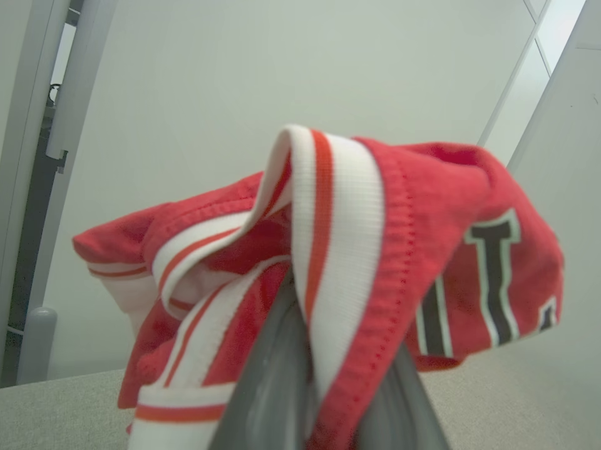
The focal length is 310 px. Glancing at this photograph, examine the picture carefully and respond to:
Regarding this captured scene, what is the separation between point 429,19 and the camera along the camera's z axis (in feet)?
2.173

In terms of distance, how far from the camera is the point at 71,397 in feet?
0.993

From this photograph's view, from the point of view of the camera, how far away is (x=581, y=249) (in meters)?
0.674

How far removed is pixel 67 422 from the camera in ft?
0.885

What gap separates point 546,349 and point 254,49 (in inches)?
36.66

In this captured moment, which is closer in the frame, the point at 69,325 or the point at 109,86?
the point at 109,86

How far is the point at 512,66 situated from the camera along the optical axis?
3.059 ft

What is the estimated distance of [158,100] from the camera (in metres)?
0.461

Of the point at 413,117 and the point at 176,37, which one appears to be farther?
the point at 413,117

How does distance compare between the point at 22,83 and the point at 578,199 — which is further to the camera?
the point at 578,199

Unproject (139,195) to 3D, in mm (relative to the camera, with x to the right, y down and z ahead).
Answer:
(-252, -46, 504)

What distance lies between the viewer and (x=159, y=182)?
512mm

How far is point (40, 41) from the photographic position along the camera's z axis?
37.1 centimetres

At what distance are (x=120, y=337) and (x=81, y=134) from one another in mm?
370

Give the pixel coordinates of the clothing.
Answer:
[372, 249]

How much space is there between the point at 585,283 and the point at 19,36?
112.1 centimetres

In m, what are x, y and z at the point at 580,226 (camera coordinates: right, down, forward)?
(0.705, 0.004, 0.686)

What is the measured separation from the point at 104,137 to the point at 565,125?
1040 mm
